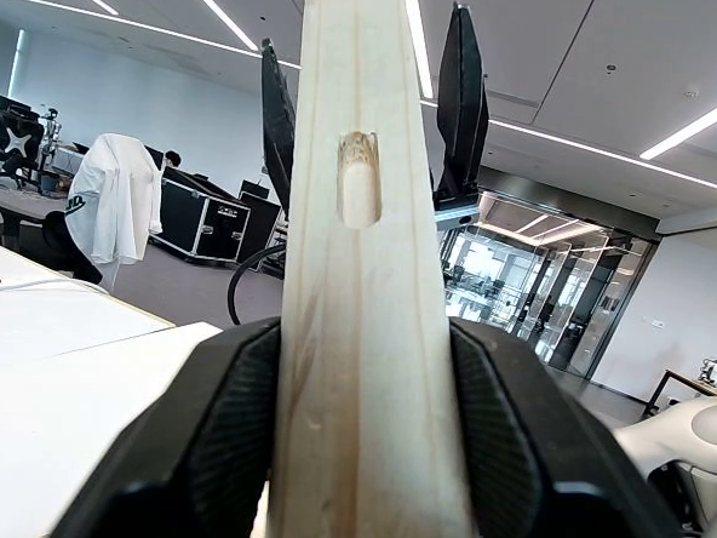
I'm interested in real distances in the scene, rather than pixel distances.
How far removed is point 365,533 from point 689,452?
1.112 feet

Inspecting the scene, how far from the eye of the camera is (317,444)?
7.1 centimetres

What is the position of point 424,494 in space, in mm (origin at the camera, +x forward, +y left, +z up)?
(65, -12, -42)

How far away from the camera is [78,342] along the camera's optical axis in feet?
2.075

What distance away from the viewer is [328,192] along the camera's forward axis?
0.318ft

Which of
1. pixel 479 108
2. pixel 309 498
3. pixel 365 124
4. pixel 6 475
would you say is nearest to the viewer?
pixel 309 498

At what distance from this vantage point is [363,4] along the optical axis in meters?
0.129

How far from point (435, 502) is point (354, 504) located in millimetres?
15

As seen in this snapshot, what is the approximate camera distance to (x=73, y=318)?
0.711 metres

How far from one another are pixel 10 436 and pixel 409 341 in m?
0.538

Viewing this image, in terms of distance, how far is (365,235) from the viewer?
0.295 feet

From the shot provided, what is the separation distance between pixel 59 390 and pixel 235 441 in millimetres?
600

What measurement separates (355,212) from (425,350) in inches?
1.54

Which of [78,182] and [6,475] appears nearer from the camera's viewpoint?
[6,475]

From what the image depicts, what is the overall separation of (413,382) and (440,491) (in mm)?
21

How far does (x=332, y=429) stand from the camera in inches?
2.80

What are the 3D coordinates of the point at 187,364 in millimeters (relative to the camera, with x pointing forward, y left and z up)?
(65, 31, -17)

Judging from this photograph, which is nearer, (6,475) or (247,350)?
(247,350)

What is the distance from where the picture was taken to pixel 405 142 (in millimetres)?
104

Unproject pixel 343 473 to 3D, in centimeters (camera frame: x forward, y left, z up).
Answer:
(6.8, 0.3, -4.0)

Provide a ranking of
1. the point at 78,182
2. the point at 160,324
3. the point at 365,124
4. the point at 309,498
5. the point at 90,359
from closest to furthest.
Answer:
the point at 309,498 → the point at 365,124 → the point at 90,359 → the point at 160,324 → the point at 78,182

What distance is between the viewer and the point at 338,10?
128 mm

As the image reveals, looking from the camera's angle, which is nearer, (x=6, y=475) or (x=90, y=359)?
(x=6, y=475)
